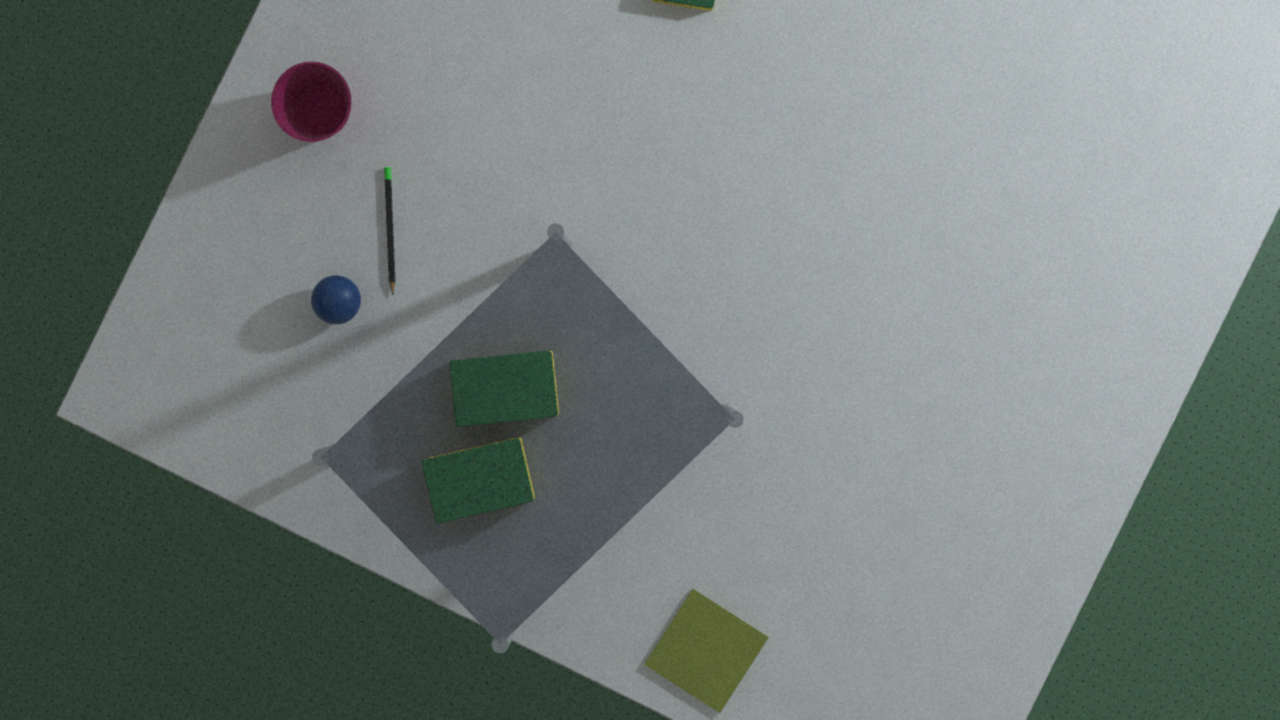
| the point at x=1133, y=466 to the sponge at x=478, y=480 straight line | 3 ft |
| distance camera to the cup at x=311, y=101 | 9 ft |
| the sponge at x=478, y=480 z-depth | 8 ft |
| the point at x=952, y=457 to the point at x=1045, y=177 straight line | 1 ft |
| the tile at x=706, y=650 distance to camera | 9 ft |
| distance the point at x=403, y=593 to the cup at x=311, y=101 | 4 ft |
